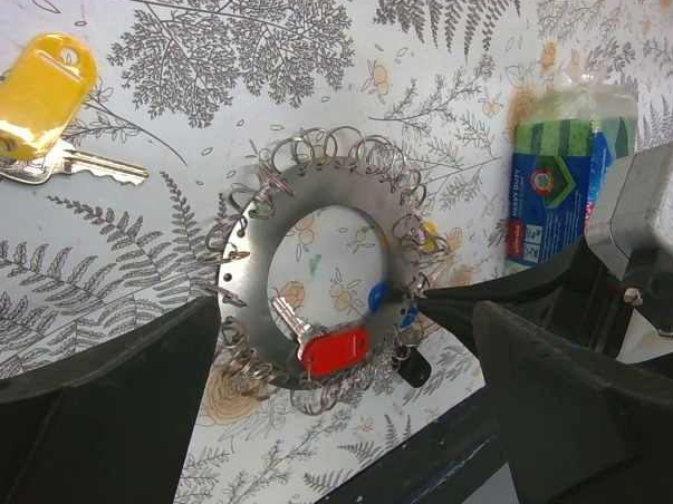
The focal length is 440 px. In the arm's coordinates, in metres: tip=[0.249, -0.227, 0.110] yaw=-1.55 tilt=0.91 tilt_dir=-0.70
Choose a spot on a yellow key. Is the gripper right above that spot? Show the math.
Yellow key: pixel (48, 81)
Spot straight below the gripper: (227, 261)
Gap right in the picture ≈ -0.065 m
Gap up in the picture ≈ 0.077 m
Picture right, in the arm's axes = (cos(yaw), sin(yaw)) = (cos(-1.55), sin(-1.55)) = (0.021, -1.000)
Picture up, in the arm's axes = (-sin(yaw), cos(yaw)) = (1.000, 0.021)
Move = gap right · picture right + gap up · picture up = -0.065 · (0.021, -1.000) + 0.077 · (1.000, 0.021) = (0.076, 0.067) m
New position = tip + move = (0.249, -0.227) + (0.076, 0.067) = (0.325, -0.160) m
Distance to move = √(0.076² + 0.067²) = 0.101 m
Lined up (within 0.02 m)? 0.101 ≥ 0.02, so no
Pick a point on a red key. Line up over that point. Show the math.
Red key: pixel (330, 354)
Spot straight below the gripper: (227, 261)
Gap right in the picture ≈ 0.059 m
Gap up in the picture ≈ -0.066 m
Picture right, in the arm's axes = (cos(yaw), sin(yaw)) = (cos(-1.55), sin(-1.55)) = (0.021, -1.000)
Picture up, in the arm's axes = (-sin(yaw), cos(yaw)) = (1.000, 0.021)
Move = gap right · picture right + gap up · picture up = 0.059 · (0.021, -1.000) + (-0.066) · (1.000, 0.021) = (-0.065, -0.060) m
New position = tip + move = (0.249, -0.227) + (-0.065, -0.060) = (0.184, -0.287) m
Distance to move = √((-0.065)² + (-0.060)²) = 0.088 m
Lined up to begin with (within 0.02 m)? 0.088 ≥ 0.02, so no
